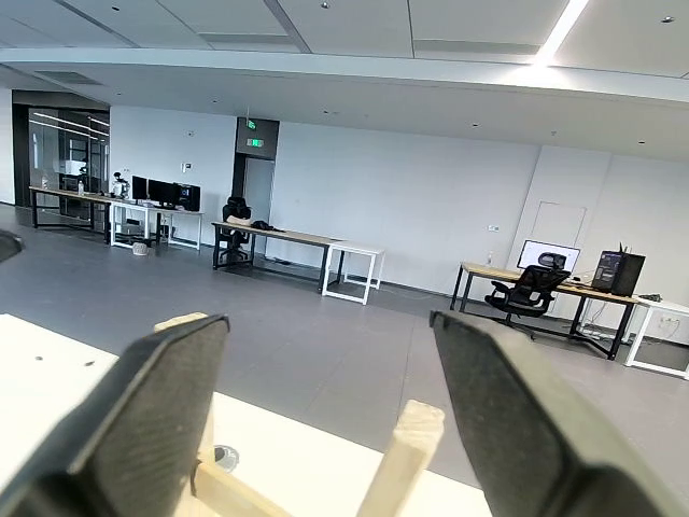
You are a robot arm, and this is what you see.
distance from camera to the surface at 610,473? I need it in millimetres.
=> 48
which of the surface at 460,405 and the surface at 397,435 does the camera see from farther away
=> surface at 397,435
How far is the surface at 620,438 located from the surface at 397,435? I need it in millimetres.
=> 127
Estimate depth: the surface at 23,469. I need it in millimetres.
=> 47
